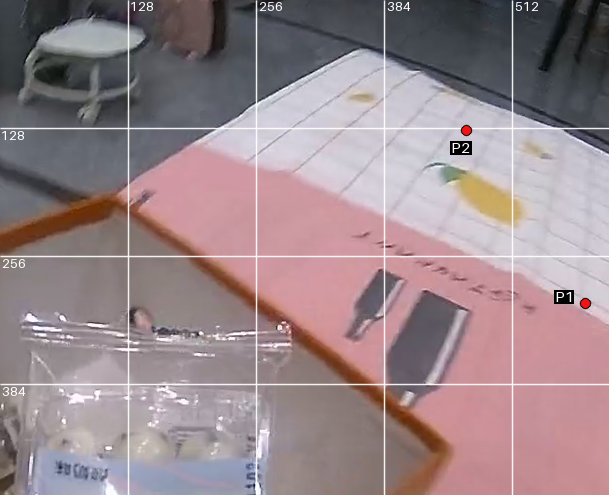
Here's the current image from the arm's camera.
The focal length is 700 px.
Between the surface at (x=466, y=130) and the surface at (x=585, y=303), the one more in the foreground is the surface at (x=585, y=303).
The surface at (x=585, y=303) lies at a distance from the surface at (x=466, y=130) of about 34 cm.
